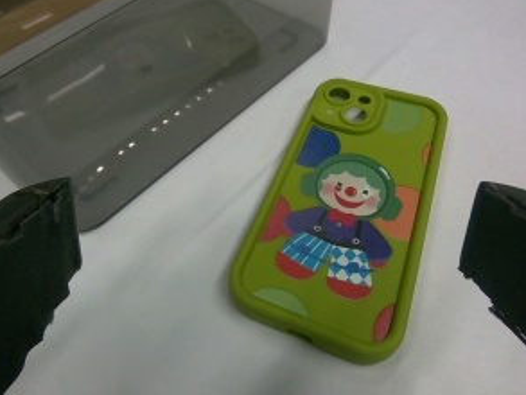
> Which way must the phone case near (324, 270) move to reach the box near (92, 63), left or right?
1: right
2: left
2: left
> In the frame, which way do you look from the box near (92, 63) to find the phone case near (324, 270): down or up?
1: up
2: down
2: down
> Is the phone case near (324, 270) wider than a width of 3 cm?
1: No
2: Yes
2: Yes
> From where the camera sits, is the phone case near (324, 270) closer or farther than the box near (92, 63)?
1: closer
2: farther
1: closer
